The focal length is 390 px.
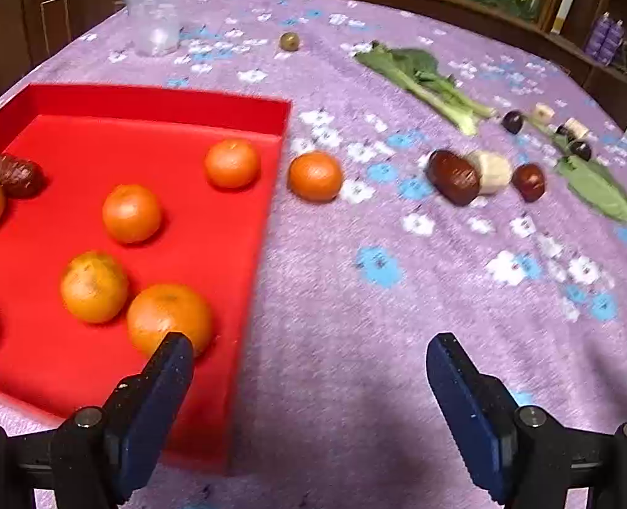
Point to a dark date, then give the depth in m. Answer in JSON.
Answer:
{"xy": [17, 175], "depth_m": 0.187}

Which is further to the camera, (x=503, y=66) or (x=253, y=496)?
(x=503, y=66)

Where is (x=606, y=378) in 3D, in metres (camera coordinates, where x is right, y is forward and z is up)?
(0.185, 0.183, -0.082)

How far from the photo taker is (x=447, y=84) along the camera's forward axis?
0.387 m

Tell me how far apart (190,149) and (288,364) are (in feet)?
0.547

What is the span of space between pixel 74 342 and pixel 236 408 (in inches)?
3.25

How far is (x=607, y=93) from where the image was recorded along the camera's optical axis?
1.156 meters

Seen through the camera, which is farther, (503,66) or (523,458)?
(503,66)

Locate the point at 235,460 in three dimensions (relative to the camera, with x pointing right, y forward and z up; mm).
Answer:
(-31, 136, -83)

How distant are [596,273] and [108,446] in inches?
12.61

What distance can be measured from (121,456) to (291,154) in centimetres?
23.6

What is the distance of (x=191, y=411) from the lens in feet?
0.476

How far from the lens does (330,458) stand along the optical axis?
14.3cm

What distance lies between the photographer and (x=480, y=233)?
0.246m

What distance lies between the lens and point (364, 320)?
19.0 cm

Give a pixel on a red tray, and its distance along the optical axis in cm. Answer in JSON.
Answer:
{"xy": [163, 102], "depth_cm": 25.5}

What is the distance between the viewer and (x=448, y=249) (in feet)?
0.759

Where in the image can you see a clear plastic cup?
(154, 11)

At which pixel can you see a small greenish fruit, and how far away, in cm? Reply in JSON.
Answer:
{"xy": [289, 40], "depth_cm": 39.0}

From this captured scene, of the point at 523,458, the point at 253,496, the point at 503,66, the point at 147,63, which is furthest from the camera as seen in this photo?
the point at 503,66

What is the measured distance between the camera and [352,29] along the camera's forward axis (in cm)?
49.9
